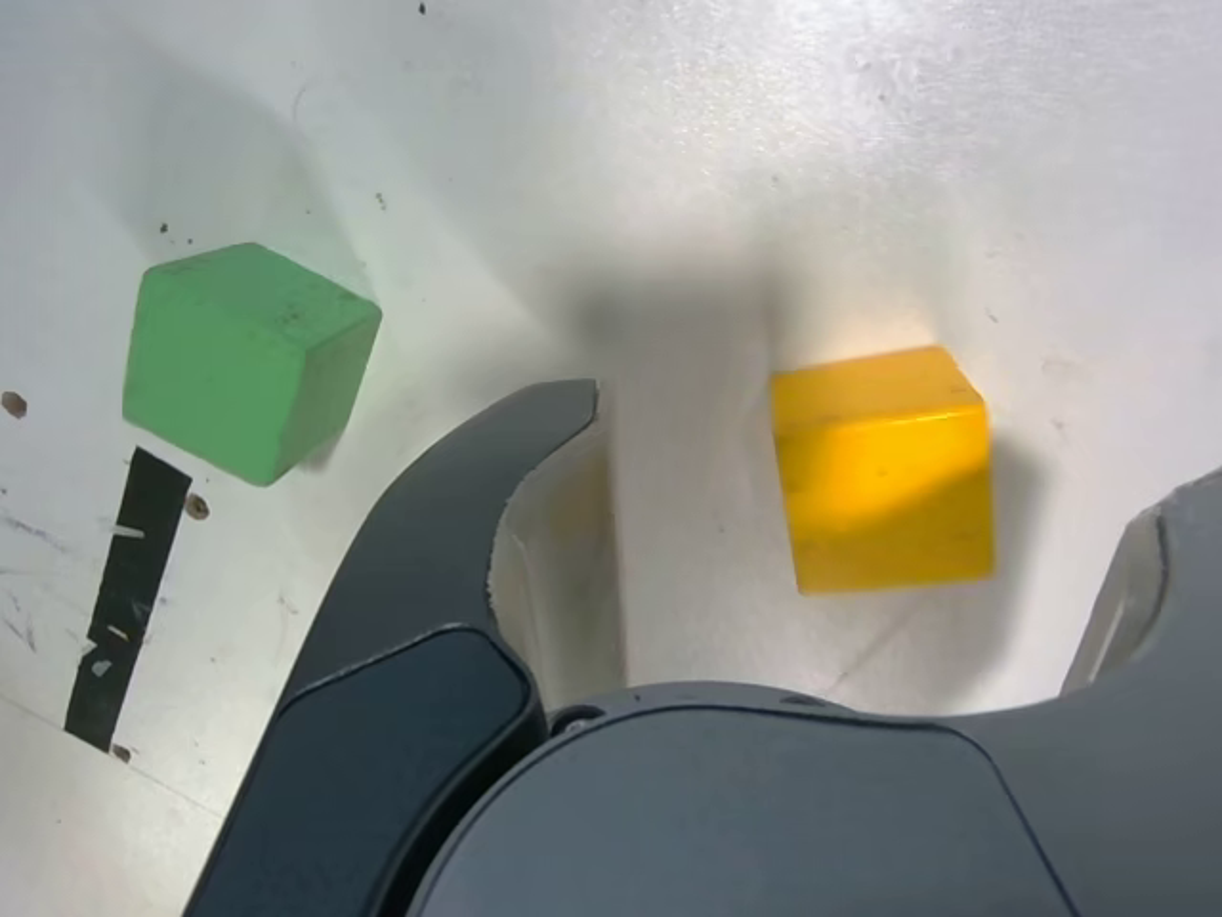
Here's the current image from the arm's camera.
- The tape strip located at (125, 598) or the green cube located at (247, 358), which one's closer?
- The green cube.
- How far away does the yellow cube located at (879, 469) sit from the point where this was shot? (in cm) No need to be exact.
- 15 centimeters.
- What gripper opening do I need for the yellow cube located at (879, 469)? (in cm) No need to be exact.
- 4 centimeters.
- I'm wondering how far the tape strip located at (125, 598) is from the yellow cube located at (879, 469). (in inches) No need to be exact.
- 10 inches.
